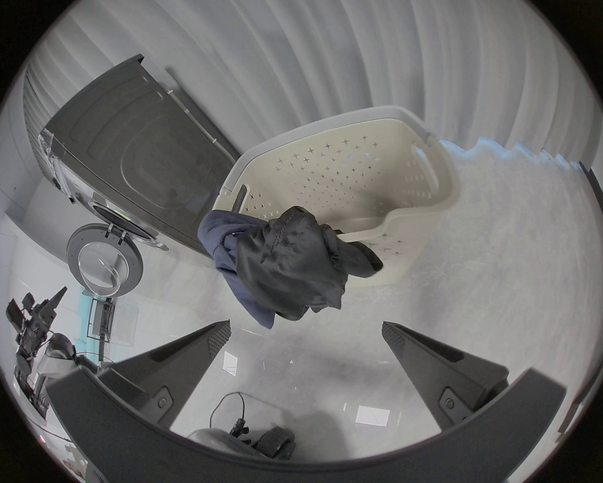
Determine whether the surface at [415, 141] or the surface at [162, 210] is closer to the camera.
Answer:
the surface at [415, 141]
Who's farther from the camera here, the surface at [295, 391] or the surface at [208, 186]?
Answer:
the surface at [208, 186]
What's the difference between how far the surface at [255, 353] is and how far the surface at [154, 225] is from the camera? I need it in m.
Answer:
0.124 meters
